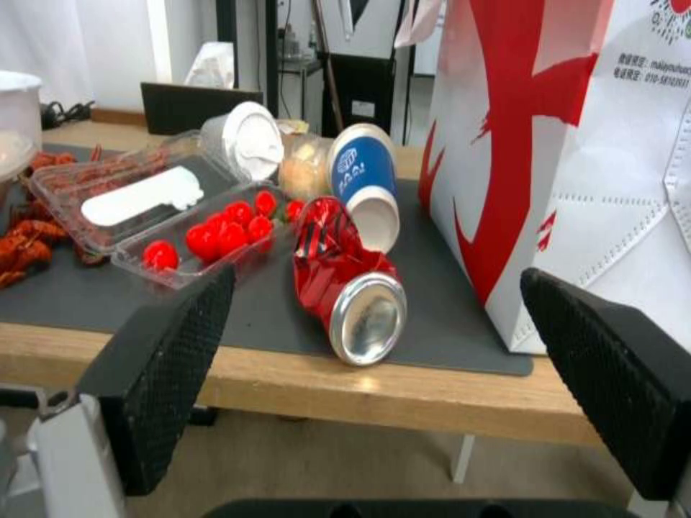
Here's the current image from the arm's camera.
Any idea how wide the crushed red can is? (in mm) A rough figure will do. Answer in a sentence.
It measures about 71 mm.
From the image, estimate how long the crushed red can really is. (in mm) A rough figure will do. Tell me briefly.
Looks like 129 mm.
